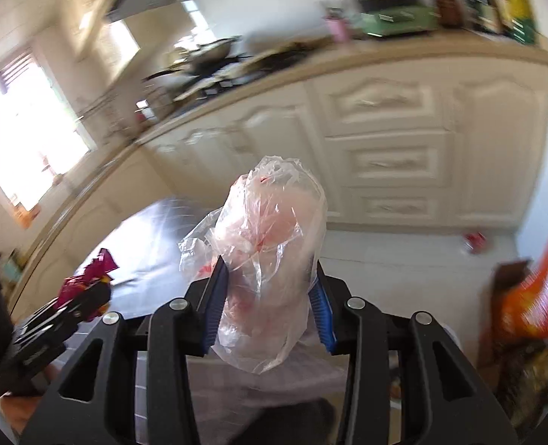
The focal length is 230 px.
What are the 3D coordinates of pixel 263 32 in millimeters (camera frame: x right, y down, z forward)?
(-50, -1024, 951)

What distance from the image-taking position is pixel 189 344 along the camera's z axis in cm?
6.5

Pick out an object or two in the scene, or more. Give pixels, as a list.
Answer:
- brown box (507,275)
- clear plastic bag (266,256)
- orange package (537,294)

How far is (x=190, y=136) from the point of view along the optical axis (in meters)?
1.036

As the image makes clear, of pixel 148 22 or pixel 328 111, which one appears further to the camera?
pixel 148 22

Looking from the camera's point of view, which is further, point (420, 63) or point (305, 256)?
point (420, 63)

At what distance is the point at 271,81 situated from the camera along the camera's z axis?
644 mm

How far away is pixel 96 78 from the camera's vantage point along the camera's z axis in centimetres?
129.0

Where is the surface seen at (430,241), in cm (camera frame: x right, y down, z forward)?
(68.4, 9.8, 85.3)

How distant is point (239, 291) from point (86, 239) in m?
1.457

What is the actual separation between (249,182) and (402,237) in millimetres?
1007

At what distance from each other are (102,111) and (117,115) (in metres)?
0.158

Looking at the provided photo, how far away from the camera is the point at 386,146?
655 mm

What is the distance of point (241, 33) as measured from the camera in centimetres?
99.1

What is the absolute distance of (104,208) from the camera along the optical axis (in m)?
1.149

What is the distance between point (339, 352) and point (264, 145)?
891 mm

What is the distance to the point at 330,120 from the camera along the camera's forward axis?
67.5cm

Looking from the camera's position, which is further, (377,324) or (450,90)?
(450,90)
